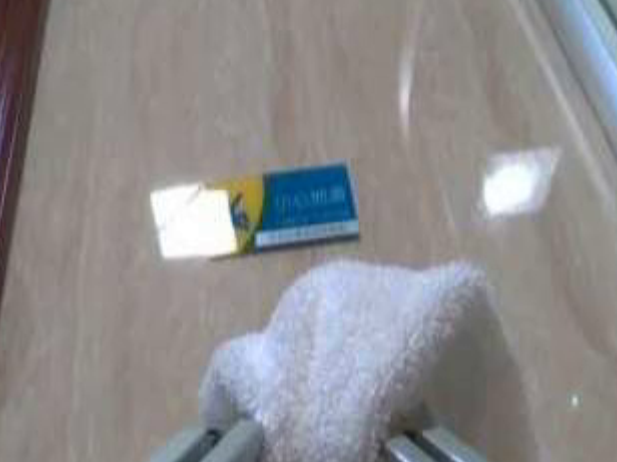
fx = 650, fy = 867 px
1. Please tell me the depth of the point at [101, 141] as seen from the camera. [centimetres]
Roughly 58.6 centimetres.
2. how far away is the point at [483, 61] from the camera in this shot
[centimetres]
65.2 centimetres.
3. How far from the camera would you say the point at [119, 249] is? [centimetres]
Around 52.6 centimetres.
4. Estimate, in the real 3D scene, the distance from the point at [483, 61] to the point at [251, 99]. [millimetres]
Estimated: 233 millimetres.
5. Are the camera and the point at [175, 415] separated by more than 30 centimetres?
Yes.
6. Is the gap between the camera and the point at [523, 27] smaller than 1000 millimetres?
Yes.
